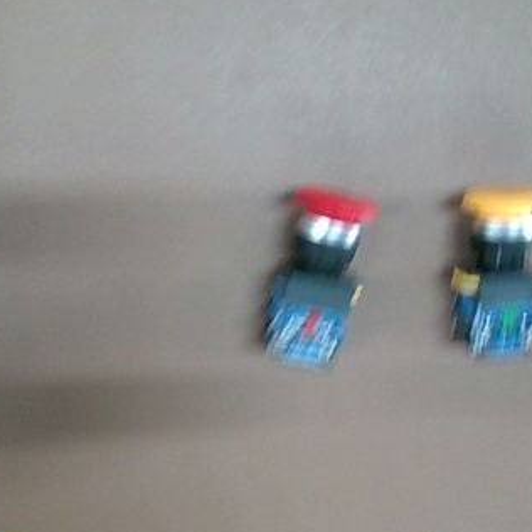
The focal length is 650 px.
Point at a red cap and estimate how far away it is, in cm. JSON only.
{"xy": [320, 201], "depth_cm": 27.8}
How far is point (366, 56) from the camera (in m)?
0.287
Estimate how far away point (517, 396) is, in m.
0.341
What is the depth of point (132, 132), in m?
0.284
